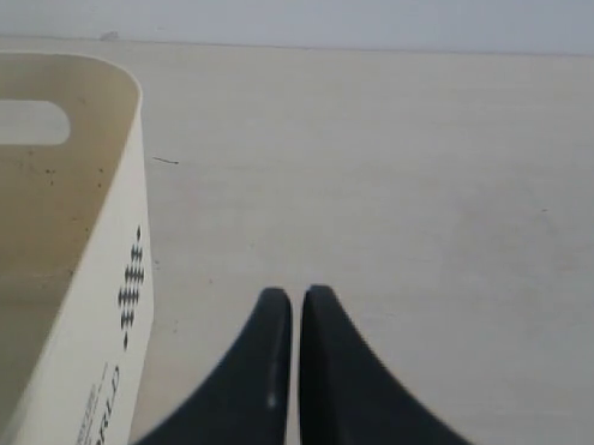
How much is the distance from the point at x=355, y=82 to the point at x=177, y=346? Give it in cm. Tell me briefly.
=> It's about 36.4 cm.
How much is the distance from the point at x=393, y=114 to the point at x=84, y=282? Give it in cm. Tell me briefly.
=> It's about 41.4 cm.
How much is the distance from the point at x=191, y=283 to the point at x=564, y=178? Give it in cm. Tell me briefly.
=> It's about 31.0 cm.
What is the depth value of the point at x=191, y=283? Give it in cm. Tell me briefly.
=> Its depth is about 37.0 cm.
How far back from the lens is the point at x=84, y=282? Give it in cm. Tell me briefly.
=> I'd estimate 18.5 cm.
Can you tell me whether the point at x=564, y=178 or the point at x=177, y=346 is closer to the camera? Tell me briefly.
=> The point at x=177, y=346, it seems.
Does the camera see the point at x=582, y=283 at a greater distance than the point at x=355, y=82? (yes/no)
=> No.
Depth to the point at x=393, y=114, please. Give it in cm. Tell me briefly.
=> Maybe 54.9 cm.
